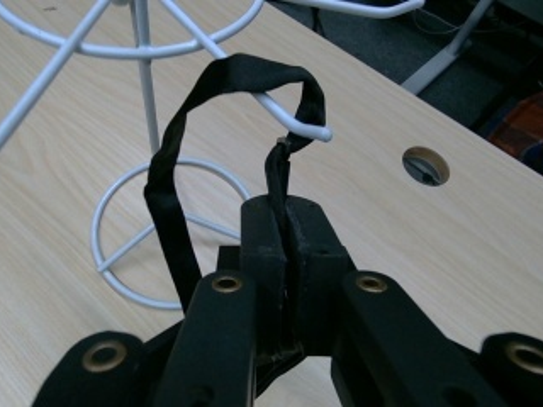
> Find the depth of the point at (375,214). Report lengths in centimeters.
34.5 cm
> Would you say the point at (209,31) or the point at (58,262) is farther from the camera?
the point at (209,31)
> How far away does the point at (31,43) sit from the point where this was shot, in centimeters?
38.1 cm
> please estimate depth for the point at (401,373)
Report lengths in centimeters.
5.1 cm
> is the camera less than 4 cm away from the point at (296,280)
no
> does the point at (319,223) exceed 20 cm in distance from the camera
no
